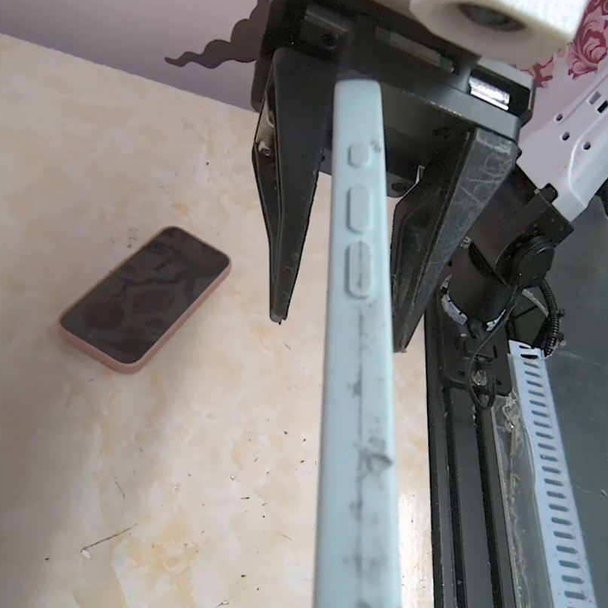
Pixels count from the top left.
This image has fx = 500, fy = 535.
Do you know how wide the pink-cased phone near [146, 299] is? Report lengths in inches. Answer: 3.1 inches
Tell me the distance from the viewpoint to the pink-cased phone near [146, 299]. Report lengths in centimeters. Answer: Roughly 42.3 centimeters.
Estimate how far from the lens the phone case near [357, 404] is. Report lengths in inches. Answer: Close to 2.8 inches.
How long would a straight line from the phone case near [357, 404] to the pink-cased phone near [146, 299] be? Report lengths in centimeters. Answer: About 39.5 centimeters.
